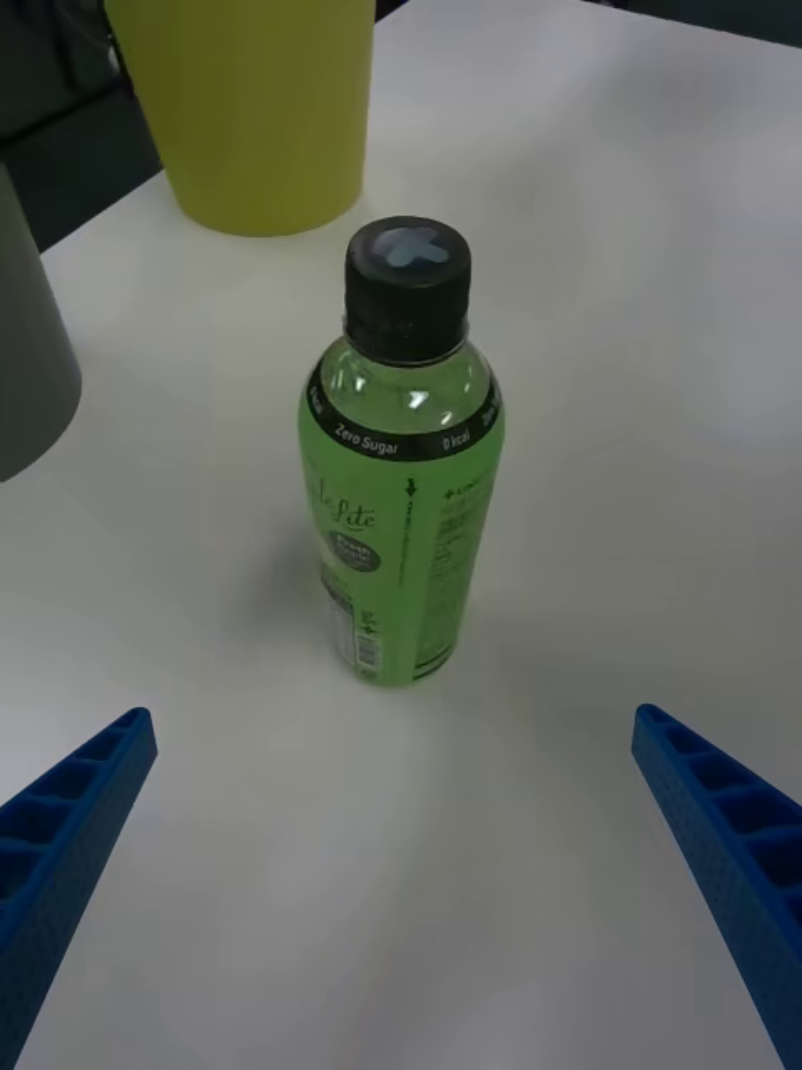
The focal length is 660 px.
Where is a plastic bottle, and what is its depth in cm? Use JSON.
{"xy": [403, 484], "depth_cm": 18.2}
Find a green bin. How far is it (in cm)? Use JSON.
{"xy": [251, 109], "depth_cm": 43.0}
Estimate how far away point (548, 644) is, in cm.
32.3
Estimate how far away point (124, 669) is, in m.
0.310
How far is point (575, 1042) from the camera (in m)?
0.236
